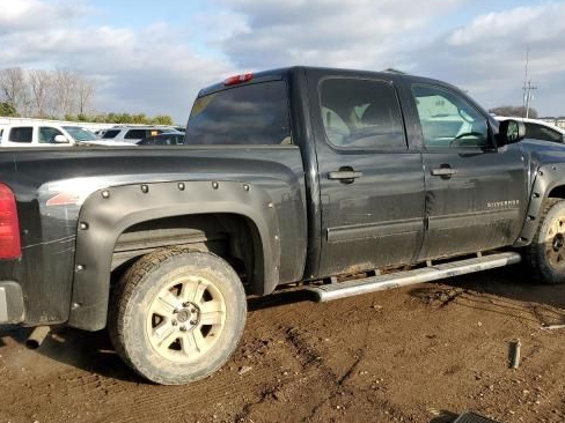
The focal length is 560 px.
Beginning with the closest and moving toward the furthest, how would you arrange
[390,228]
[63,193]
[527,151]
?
1. [63,193]
2. [390,228]
3. [527,151]

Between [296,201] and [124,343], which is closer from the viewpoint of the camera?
[124,343]

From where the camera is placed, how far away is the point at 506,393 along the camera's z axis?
10.7 feet

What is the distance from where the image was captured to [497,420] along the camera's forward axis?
2.95m

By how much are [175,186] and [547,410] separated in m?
2.39

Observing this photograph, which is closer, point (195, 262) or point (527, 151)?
point (195, 262)

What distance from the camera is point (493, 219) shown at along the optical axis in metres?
4.75

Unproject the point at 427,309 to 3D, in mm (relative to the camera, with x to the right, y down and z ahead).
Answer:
(1246, 842, 4807)

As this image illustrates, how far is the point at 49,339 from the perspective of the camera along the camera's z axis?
4.09m

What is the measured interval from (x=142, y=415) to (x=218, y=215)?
4.16 feet

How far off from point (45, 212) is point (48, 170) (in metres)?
0.21

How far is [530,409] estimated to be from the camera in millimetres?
3056

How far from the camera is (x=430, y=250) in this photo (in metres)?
4.43

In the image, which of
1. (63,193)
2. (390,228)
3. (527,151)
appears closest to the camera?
(63,193)

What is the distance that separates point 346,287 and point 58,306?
1928 millimetres

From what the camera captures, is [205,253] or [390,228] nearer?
[205,253]

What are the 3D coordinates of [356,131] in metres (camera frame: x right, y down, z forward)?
(0.52, -0.57, 4.04)

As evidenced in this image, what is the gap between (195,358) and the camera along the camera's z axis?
131 inches

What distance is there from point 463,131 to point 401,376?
7.31 ft

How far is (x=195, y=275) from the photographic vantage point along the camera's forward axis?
10.8ft

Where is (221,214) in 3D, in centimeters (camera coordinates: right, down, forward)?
(-38, 2, 351)

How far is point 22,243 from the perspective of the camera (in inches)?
109

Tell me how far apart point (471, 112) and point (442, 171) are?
2.74ft
